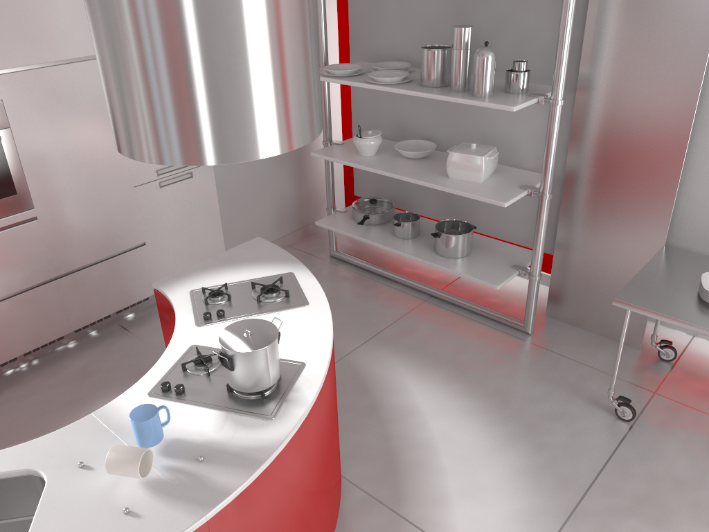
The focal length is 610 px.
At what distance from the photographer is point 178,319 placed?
2.42m

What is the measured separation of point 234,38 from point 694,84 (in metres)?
2.37

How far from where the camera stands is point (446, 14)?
3.72m

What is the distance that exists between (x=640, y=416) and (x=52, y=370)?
10.7 ft

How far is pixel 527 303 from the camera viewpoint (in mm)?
3696

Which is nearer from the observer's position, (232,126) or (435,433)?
(232,126)

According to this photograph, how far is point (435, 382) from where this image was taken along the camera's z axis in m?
3.41

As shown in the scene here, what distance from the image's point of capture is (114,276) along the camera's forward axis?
3.90 m

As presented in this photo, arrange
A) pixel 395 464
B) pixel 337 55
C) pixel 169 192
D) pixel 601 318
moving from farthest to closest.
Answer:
pixel 337 55 → pixel 169 192 → pixel 601 318 → pixel 395 464

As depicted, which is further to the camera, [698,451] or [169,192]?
[169,192]

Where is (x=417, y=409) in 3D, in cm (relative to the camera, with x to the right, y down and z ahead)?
(33, 75, 321)

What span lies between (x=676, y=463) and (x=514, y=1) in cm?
252

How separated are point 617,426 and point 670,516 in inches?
21.4

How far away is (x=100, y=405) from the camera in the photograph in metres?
3.32

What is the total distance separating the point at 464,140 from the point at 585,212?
912mm

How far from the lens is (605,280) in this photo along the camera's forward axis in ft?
11.8

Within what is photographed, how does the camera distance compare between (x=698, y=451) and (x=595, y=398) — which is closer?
(x=698, y=451)

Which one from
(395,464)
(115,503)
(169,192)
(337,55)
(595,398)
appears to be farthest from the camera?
(337,55)

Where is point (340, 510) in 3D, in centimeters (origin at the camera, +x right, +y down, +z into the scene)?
(-6, 106, 266)

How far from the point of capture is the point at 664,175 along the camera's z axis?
315 cm

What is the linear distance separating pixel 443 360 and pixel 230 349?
6.36 feet

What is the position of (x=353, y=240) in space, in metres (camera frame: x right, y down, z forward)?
(-0.01, -0.21, 5.05)

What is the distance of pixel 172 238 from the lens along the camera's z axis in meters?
4.14
